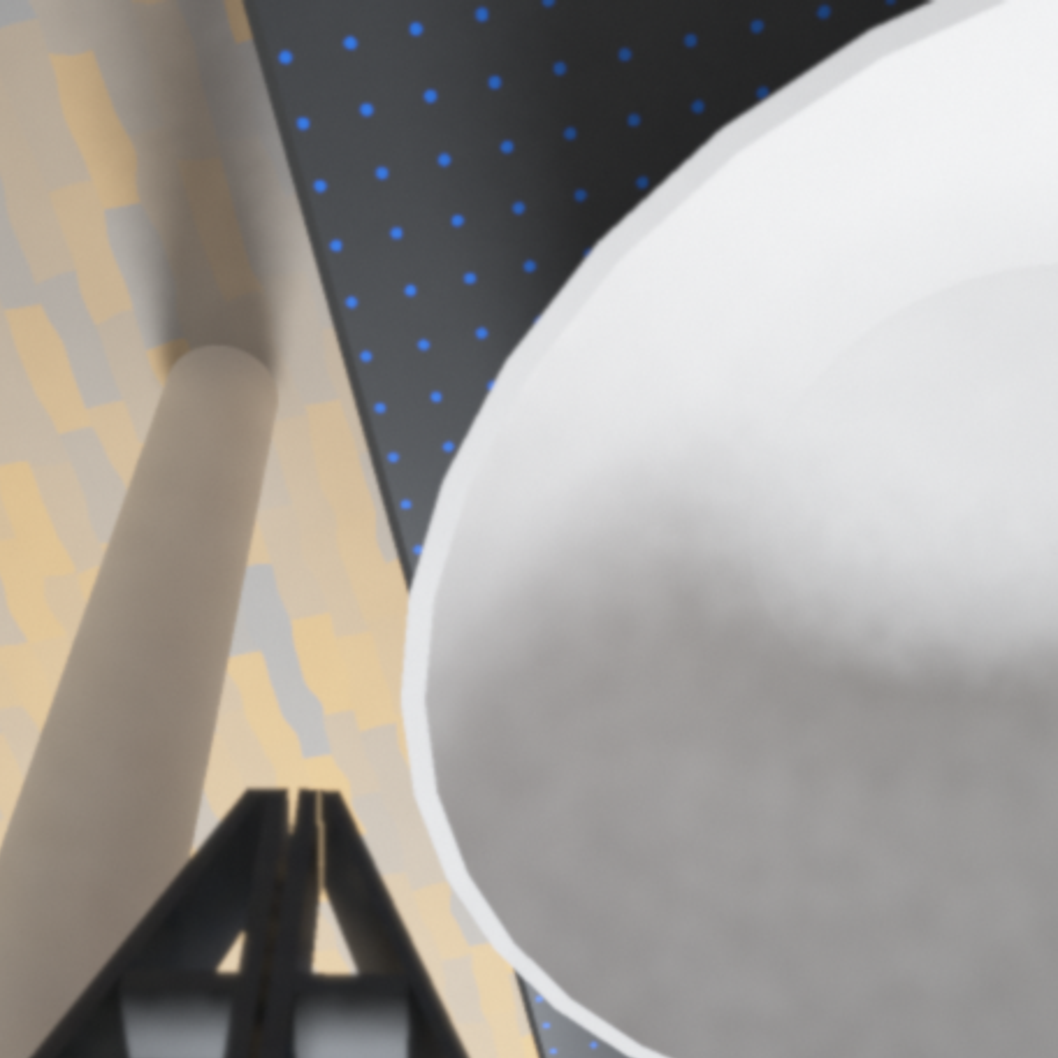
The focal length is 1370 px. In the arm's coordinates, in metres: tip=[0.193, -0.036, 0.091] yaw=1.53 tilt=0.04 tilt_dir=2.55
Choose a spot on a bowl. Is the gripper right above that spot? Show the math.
Bowl: pixel (984, 571)
Going straight down, the gripper lands at: (353, 303)
Offset right in the picture ≈ 0.102 m
Offset up in the picture ≈ -0.042 m
Picture right, in the arm's axes = (cos(yaw), sin(yaw)) = (cos(1.53), sin(1.53)) = (0.041, 0.999)
Picture up, in the arm's axes = (-sin(yaw), cos(yaw)) = (-0.999, 0.041)
Move = offset right × picture right + offset up × picture up = 0.102 × (0.041, 0.999) + (-0.042) × (-0.999, 0.041) = (0.046, 0.100) m
New position = tip + move = (0.193, -0.036) + (0.046, 0.100) = (0.239, 0.064) m
Length of the move = √(0.046² + 0.100²) = 0.110 m
Lined up (within 0.02 m)? 0.110 ≥ 0.02, so no
